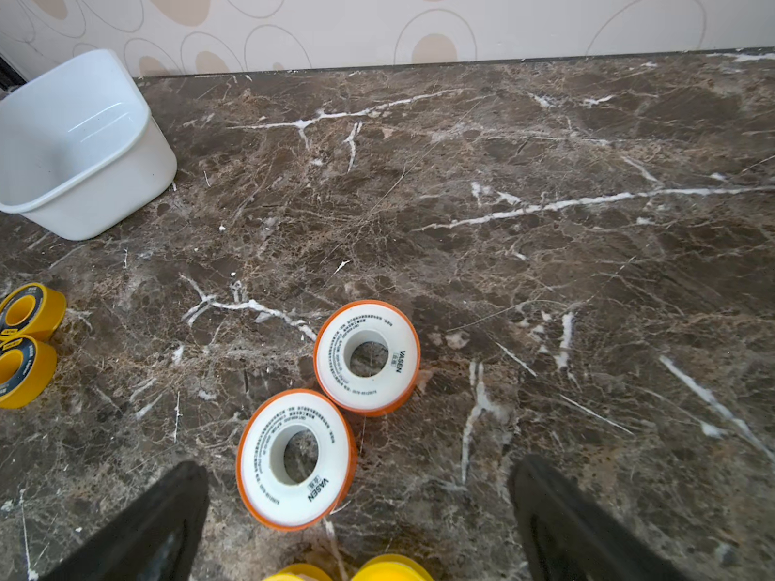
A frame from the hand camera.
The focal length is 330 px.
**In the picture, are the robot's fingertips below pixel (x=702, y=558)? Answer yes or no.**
No

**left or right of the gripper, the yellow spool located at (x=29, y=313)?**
Left

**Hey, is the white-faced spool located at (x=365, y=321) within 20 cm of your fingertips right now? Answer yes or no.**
Yes

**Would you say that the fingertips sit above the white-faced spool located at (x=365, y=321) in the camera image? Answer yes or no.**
No

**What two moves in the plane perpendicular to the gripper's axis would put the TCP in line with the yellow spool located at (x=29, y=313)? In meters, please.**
Left by 0.303 m; down by 0.064 m

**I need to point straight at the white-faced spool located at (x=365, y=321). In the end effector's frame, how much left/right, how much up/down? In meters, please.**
Right by 0.003 m; down by 0.033 m

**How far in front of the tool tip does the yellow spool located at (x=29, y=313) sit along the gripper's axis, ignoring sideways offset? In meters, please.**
About 0.190 m

